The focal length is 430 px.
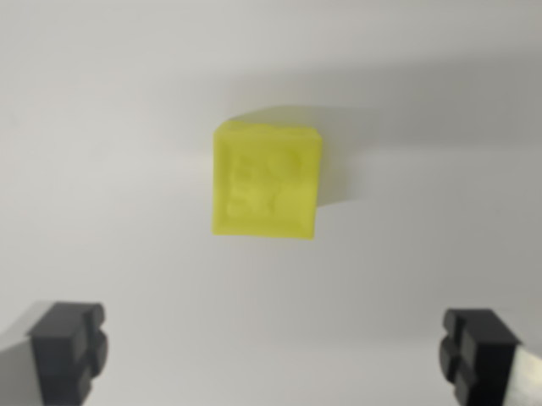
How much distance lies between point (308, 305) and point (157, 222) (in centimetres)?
11.8

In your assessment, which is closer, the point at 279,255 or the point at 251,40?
the point at 251,40

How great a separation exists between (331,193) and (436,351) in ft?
0.47

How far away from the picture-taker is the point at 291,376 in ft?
1.05

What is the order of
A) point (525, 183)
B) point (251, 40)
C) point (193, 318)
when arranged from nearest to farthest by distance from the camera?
point (251, 40)
point (525, 183)
point (193, 318)

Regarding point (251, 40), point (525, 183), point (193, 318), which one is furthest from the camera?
point (193, 318)

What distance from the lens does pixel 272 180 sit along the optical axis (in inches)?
8.75

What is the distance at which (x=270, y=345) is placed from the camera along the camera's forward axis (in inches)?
12.24

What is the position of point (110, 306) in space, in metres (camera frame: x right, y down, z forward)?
(-0.117, 0.072, 0.302)

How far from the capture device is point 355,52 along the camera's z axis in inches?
9.82

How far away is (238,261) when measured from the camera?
11.42 inches

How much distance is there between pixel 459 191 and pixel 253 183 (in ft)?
0.45

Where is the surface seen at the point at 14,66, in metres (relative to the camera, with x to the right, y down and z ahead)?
(-0.154, -0.081, 0.254)

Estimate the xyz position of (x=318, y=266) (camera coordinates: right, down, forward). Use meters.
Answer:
(0.027, 0.043, 0.291)

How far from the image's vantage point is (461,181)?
273mm

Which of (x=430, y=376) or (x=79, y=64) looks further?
(x=430, y=376)

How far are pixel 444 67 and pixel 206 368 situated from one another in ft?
0.85

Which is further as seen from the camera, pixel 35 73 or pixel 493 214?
pixel 493 214

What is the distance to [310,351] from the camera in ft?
1.02

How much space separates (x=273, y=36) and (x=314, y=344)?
0.21 meters

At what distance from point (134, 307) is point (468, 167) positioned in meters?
0.24

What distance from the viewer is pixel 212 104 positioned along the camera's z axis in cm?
25.8

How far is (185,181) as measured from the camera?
0.27m
